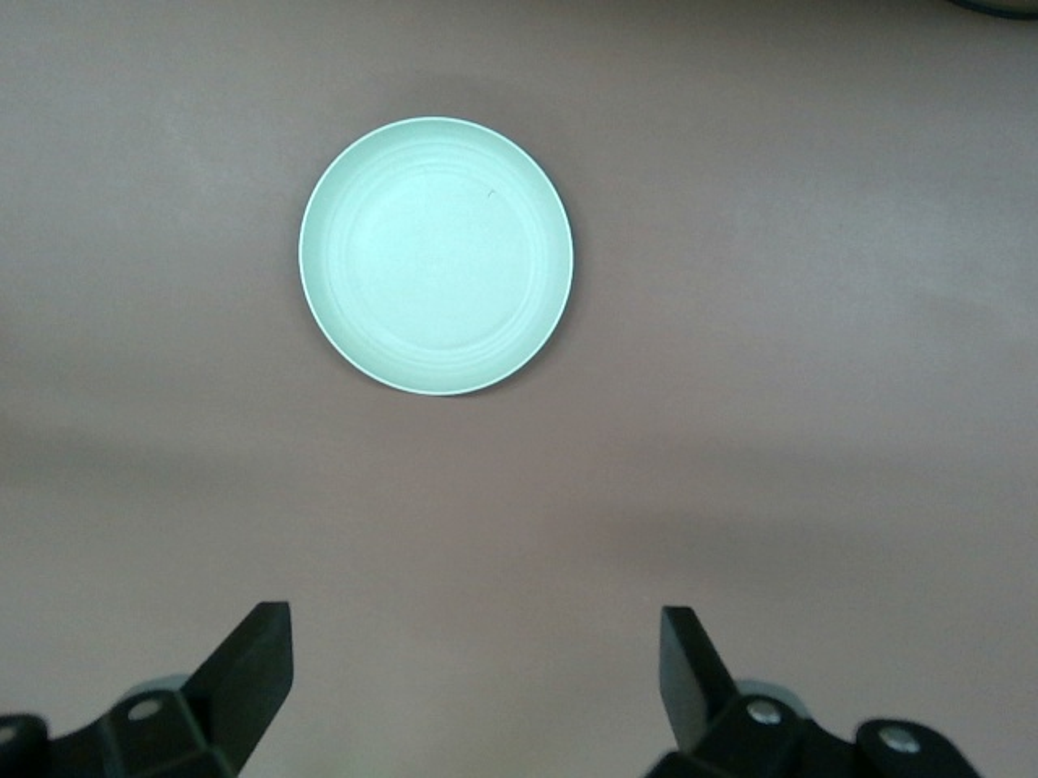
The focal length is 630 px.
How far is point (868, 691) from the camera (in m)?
0.616
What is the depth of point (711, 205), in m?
0.539
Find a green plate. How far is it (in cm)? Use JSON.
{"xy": [435, 256], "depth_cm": 54.0}
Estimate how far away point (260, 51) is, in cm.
51.3
